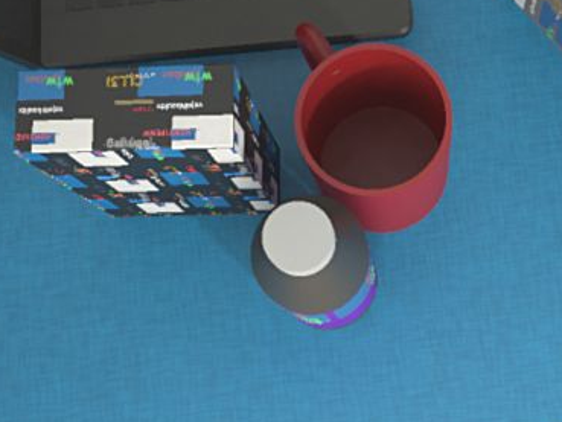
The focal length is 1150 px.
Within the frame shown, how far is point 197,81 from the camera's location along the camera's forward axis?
0.496 metres

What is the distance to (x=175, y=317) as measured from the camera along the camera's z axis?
64.8 centimetres

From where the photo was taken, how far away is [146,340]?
648mm

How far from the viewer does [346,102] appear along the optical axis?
625mm

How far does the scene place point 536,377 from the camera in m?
0.619

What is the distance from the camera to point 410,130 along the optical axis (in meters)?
0.646

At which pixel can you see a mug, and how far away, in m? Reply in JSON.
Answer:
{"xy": [373, 130], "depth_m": 0.649}

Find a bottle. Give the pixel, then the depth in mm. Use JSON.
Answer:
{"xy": [314, 261], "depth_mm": 483}

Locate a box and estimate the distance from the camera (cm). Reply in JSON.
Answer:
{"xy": [150, 139], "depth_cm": 49.4}
